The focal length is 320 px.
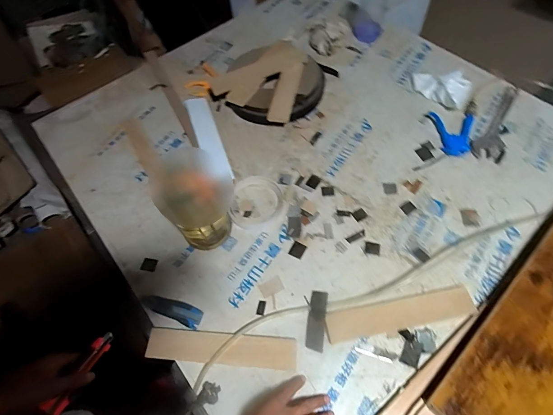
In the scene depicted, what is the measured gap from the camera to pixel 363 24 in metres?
1.113

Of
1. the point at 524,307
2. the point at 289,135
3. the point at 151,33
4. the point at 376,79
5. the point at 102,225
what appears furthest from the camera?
the point at 151,33

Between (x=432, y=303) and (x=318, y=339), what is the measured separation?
24.8 centimetres

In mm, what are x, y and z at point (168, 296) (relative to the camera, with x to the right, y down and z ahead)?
(-235, 194, 700)

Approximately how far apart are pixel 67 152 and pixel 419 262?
984 millimetres

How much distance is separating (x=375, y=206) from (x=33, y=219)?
168.7cm

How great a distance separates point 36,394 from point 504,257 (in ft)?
4.851

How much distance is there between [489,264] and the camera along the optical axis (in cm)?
69.6

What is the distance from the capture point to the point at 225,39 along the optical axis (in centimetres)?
116.4

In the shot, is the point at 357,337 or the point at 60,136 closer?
the point at 357,337

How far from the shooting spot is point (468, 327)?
2.054 feet

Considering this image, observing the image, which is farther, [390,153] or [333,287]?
[390,153]

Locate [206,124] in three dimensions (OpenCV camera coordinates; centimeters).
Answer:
(-19.7, -23.5, 92.5)

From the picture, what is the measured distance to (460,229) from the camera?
2.419ft

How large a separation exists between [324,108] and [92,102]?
746 millimetres

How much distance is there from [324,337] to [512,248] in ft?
1.522

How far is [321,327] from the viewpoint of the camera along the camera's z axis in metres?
0.640

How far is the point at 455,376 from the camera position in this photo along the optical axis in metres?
0.548

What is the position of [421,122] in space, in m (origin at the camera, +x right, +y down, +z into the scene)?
(0.408, -0.238, 0.909)

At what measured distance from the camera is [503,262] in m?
0.694

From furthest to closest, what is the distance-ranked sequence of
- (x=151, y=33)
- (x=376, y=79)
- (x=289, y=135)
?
(x=151, y=33)
(x=376, y=79)
(x=289, y=135)

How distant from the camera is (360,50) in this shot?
1.111m
